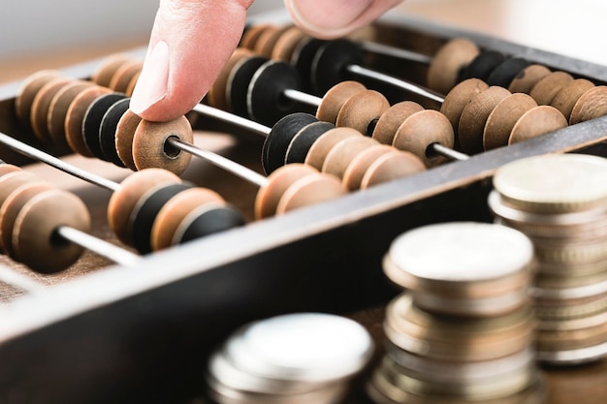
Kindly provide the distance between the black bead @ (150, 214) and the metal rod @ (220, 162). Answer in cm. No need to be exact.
3
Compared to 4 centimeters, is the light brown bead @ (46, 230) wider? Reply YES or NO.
NO
